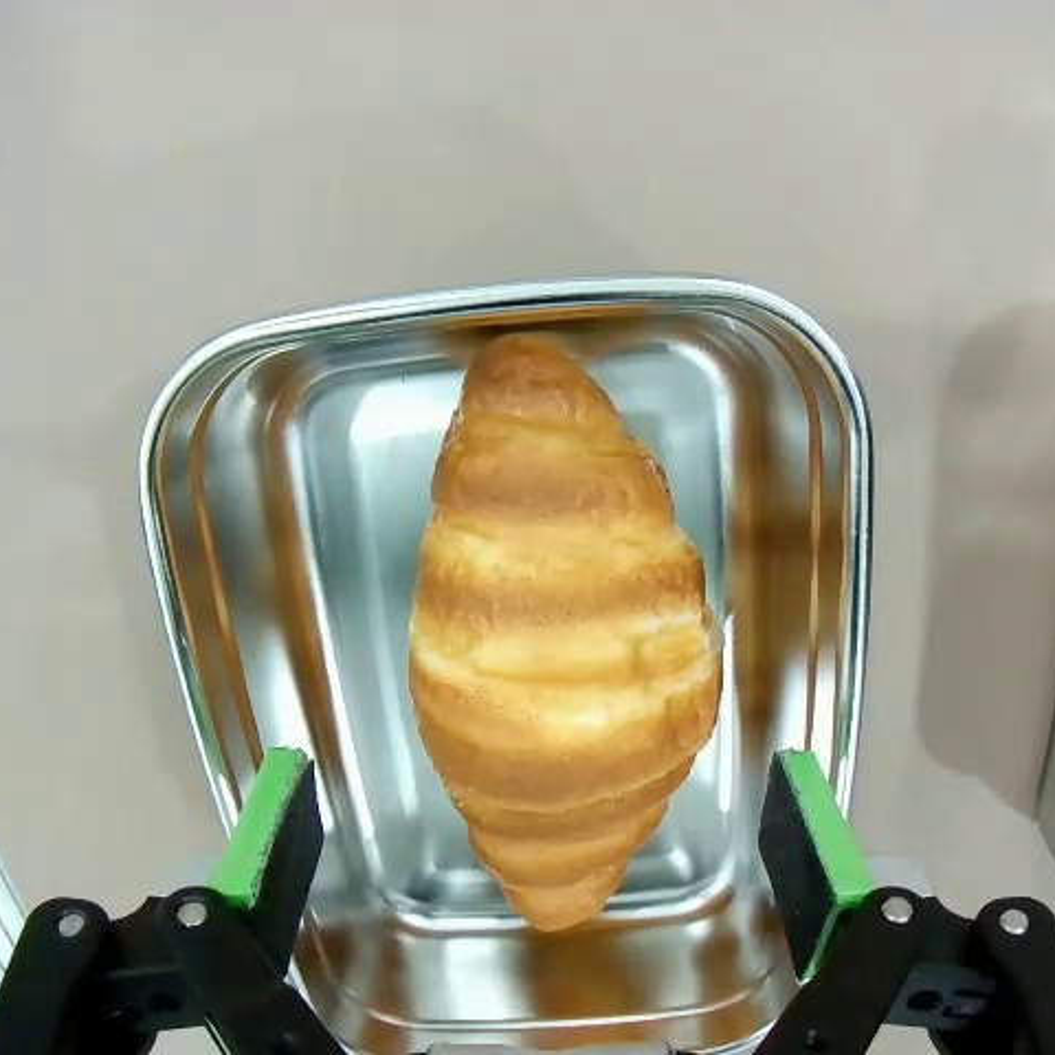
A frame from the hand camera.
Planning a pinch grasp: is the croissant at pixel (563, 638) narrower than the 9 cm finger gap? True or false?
True
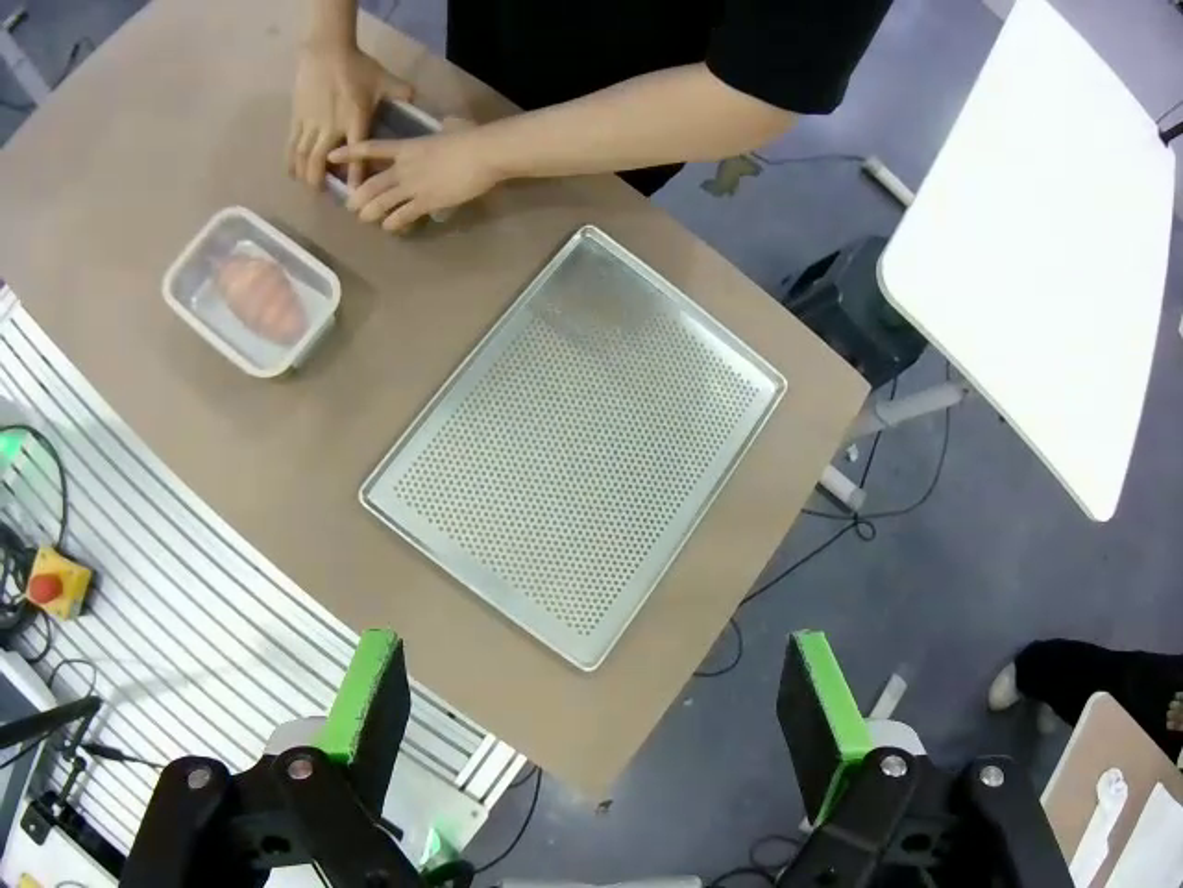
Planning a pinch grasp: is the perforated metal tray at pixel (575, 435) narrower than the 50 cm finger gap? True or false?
True
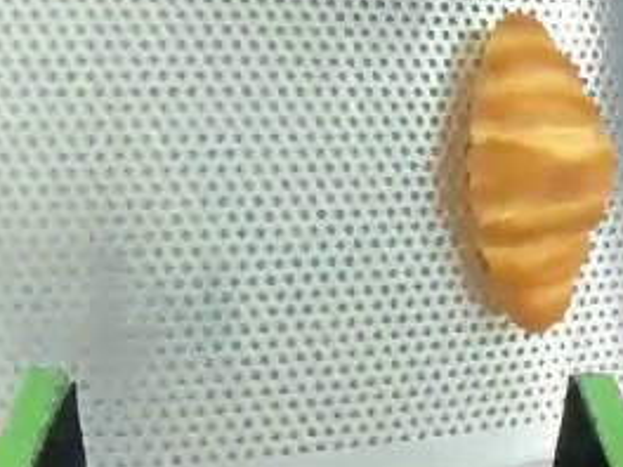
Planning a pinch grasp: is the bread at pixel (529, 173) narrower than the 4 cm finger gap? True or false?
False
